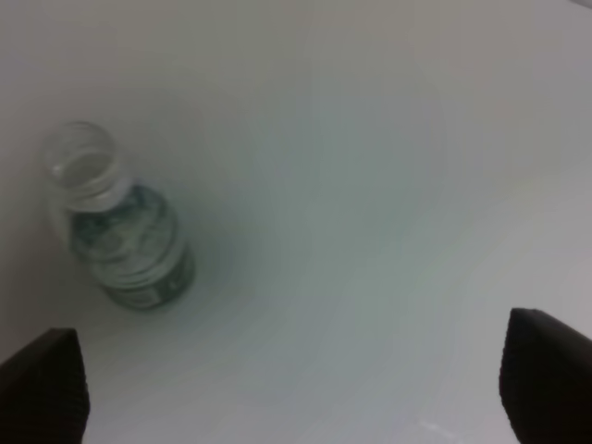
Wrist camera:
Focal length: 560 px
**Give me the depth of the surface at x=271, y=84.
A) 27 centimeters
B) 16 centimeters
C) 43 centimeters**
C) 43 centimeters

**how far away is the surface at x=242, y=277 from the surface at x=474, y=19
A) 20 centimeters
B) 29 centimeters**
B) 29 centimeters

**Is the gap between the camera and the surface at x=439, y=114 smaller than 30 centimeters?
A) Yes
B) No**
B) No

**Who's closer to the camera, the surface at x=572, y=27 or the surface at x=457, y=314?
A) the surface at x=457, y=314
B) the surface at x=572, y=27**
A) the surface at x=457, y=314

